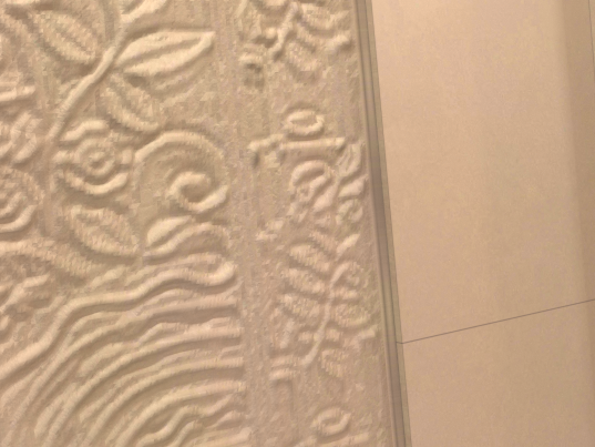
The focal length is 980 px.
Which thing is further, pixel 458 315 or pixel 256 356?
pixel 458 315

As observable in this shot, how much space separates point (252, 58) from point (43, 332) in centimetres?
43

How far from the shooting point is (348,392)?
137cm

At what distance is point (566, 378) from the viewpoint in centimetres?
153

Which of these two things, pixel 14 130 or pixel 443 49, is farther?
pixel 443 49

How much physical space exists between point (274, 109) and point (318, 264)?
0.72 ft

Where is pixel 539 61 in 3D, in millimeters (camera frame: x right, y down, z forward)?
(375, -252, 1496)

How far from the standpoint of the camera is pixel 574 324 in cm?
154

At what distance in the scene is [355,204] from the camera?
1368 millimetres

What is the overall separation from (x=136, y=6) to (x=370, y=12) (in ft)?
1.07

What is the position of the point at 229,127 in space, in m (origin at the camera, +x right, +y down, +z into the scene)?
(-0.09, -0.12, 1.28)

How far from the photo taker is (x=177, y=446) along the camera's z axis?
49.2 inches

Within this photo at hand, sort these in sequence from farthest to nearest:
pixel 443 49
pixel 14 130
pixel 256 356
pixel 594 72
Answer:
pixel 594 72 → pixel 443 49 → pixel 256 356 → pixel 14 130

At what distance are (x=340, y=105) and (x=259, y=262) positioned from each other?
25 centimetres

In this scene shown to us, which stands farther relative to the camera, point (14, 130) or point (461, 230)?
point (461, 230)

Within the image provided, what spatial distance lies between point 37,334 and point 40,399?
0.08 metres

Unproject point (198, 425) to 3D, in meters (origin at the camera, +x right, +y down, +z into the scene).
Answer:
(-0.12, 0.25, 1.26)

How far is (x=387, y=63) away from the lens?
4.47 ft

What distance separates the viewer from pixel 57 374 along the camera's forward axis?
1180mm

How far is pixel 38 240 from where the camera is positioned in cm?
117

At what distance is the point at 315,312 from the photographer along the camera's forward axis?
52.8 inches

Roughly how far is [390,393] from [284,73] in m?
0.47

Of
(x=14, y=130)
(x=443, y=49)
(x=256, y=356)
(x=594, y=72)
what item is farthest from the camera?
(x=594, y=72)
